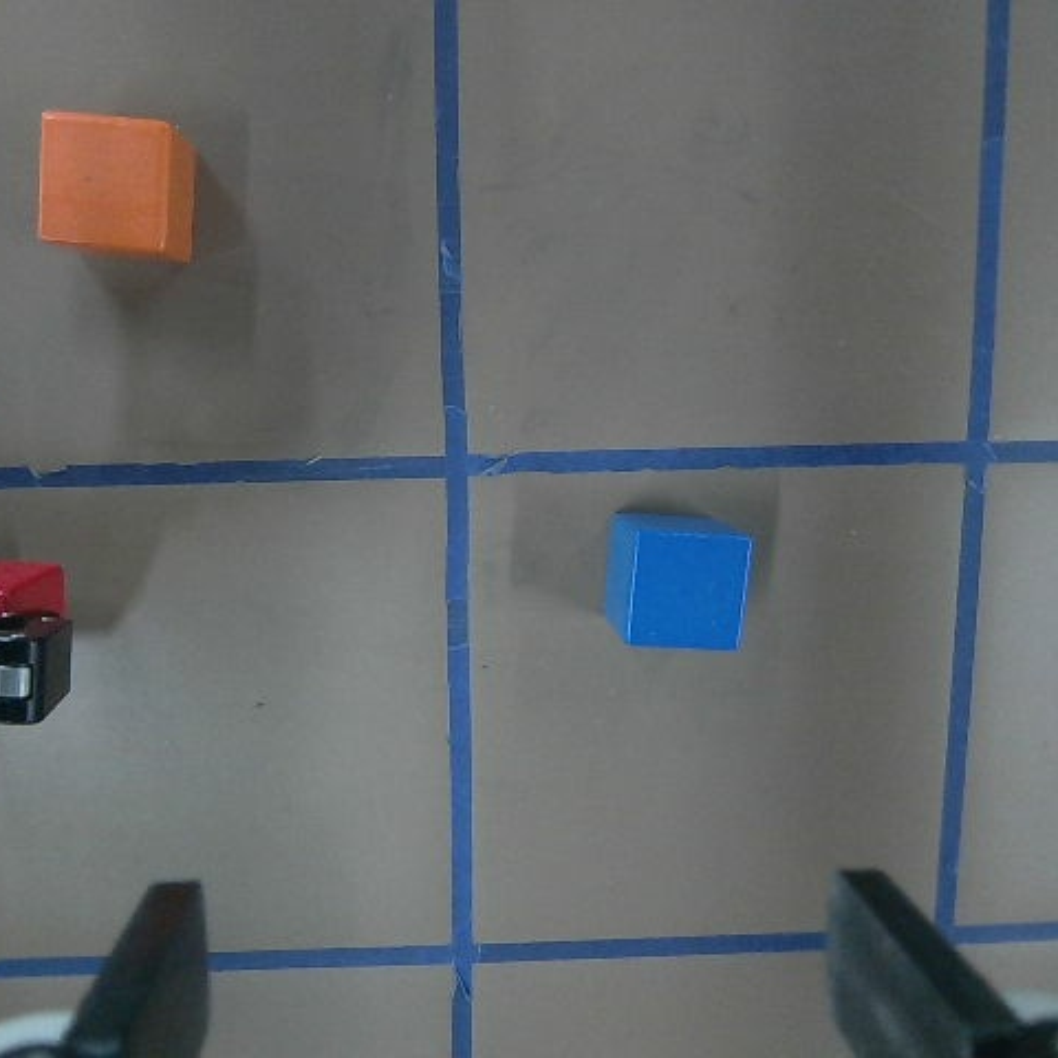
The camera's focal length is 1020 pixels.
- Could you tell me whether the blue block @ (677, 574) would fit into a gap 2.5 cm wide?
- No.
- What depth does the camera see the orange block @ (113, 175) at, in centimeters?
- 39.0 cm.
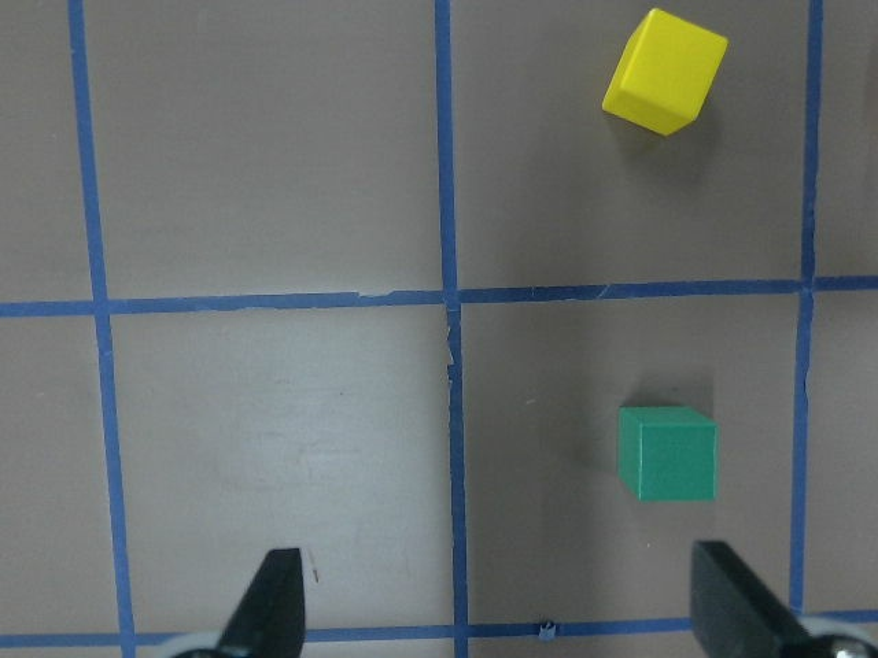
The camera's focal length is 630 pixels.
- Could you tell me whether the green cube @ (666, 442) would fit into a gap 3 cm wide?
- No.
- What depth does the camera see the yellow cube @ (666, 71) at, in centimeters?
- 36.8 cm.
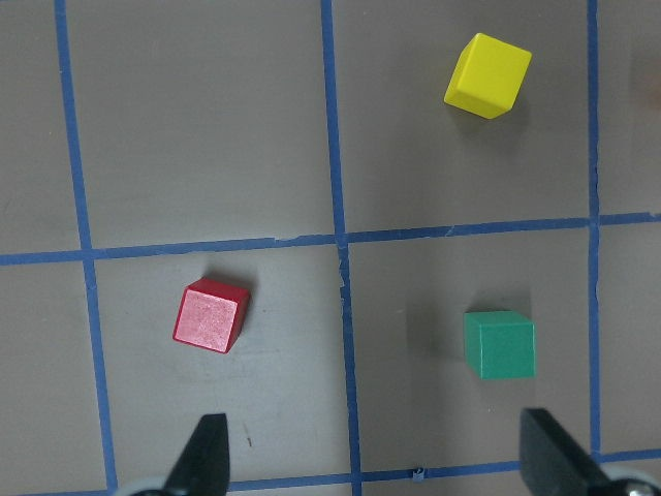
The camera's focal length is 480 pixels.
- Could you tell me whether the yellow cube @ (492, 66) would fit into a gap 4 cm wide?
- No.
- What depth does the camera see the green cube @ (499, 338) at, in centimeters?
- 41.5 cm.
